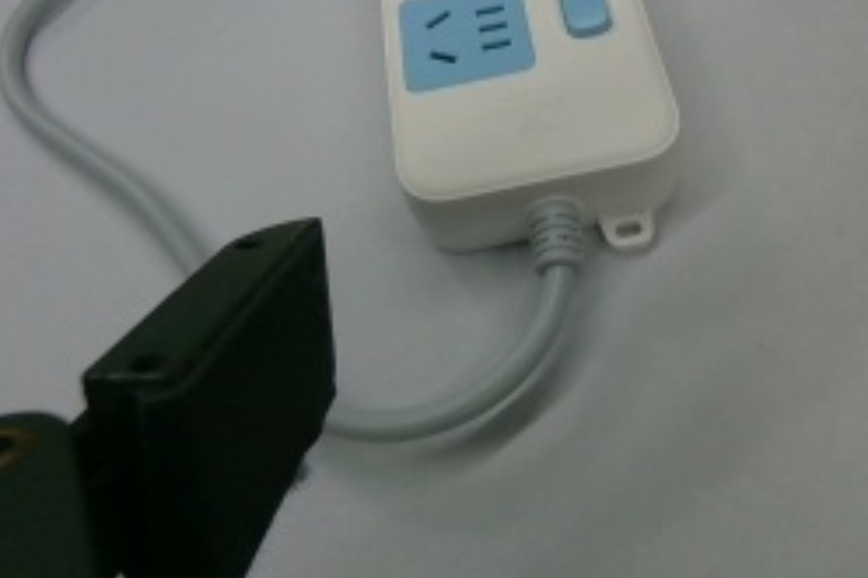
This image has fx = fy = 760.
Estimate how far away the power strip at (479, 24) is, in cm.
20.5
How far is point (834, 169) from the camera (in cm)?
20.4
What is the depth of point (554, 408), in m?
0.179
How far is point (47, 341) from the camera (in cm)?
20.2
